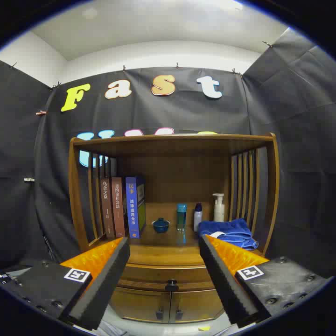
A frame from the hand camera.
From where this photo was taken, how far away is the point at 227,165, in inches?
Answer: 26.6 inches or so.
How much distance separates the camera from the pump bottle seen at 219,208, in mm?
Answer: It's about 572 millimetres away.
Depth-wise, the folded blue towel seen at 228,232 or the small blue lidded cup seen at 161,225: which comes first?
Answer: It looks like the folded blue towel is nearer.
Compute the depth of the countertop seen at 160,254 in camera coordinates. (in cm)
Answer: Around 39.3 centimetres.
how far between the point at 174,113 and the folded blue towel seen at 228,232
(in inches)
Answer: Just about 35.7 inches.
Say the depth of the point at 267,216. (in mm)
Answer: I'd estimate 331 millimetres.
